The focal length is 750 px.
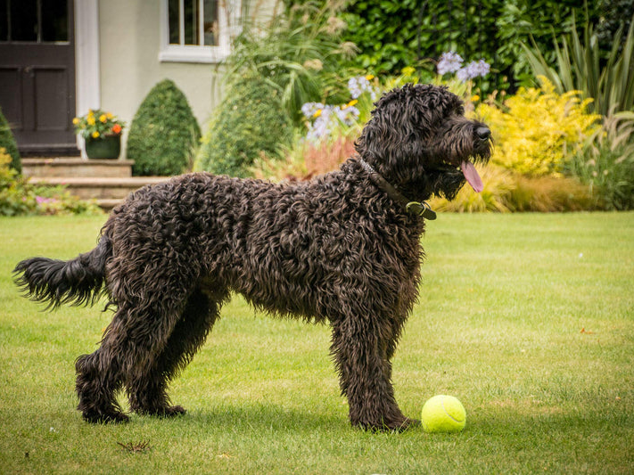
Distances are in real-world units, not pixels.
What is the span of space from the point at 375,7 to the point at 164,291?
480 inches

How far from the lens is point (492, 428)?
12.3ft

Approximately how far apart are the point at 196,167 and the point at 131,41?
358 centimetres

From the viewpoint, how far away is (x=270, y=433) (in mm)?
3654

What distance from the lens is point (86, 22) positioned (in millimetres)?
14178

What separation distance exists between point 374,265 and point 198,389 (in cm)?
152

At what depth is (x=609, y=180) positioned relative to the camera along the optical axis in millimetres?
12101

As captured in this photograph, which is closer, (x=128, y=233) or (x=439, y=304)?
(x=128, y=233)

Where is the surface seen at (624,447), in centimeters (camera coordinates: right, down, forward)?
(140, 96, 344)

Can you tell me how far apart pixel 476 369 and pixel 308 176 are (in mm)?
6160

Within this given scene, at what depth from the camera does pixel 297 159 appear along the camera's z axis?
36.2ft

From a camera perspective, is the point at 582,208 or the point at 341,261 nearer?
the point at 341,261

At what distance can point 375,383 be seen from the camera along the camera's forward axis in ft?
11.9

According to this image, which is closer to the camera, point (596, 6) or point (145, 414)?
point (145, 414)

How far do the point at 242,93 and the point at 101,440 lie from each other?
8.96 m

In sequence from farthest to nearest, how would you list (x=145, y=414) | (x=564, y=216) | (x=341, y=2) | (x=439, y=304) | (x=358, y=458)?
(x=341, y=2), (x=564, y=216), (x=439, y=304), (x=145, y=414), (x=358, y=458)

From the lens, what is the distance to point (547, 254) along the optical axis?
862cm

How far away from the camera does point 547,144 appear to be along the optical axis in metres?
12.2

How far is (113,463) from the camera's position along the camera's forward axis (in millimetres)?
3238

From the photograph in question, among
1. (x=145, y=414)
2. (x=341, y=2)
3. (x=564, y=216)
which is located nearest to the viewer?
(x=145, y=414)

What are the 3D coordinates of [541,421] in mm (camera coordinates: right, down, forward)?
(1142, 938, 3828)

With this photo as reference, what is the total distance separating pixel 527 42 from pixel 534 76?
30.1 inches

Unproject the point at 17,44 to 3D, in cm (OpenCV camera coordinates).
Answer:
(-570, -368, 1422)
